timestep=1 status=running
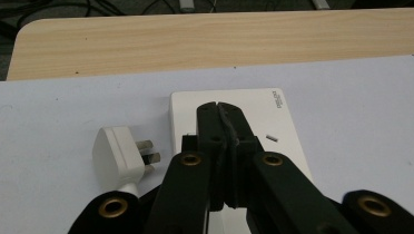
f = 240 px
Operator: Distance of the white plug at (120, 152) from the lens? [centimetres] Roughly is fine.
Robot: 13 cm
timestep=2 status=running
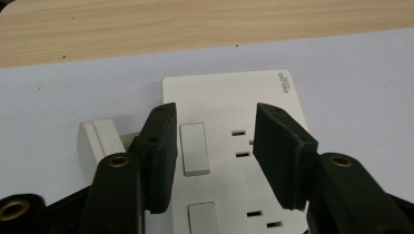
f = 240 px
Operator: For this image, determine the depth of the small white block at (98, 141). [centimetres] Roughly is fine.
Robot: 12 cm
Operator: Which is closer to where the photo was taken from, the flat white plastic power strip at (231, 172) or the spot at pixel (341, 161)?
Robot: the spot at pixel (341, 161)
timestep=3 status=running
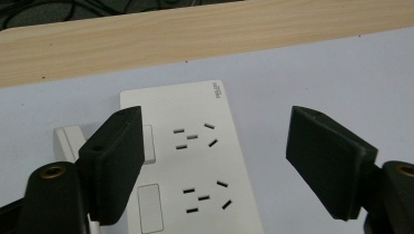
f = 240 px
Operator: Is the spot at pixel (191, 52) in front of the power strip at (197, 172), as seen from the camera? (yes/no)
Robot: no
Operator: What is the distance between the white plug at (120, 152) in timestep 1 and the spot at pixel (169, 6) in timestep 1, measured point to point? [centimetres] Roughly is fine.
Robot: 122 cm
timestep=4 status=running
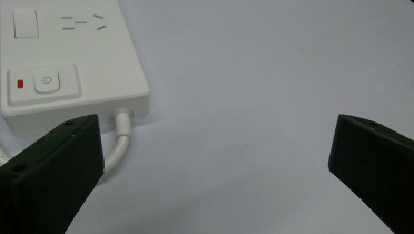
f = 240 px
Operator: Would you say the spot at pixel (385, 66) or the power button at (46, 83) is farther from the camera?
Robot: the spot at pixel (385, 66)
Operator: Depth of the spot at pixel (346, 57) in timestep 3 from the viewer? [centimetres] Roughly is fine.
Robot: 26 cm
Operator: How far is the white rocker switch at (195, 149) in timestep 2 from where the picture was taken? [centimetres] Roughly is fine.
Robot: 13 cm
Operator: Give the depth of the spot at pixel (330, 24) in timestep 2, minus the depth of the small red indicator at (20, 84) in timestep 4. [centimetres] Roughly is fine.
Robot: 11 cm
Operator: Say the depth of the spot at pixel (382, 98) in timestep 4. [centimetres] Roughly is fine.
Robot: 28 cm
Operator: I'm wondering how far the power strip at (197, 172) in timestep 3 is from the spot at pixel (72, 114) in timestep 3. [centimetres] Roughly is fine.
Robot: 12 cm
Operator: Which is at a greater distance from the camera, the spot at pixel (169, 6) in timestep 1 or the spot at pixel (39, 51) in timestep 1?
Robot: the spot at pixel (169, 6) in timestep 1
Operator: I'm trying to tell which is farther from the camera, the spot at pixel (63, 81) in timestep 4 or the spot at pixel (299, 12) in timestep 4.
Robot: the spot at pixel (299, 12) in timestep 4
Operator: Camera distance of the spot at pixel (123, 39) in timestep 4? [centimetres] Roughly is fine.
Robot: 18 cm
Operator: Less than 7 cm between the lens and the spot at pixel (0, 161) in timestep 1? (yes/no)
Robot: no
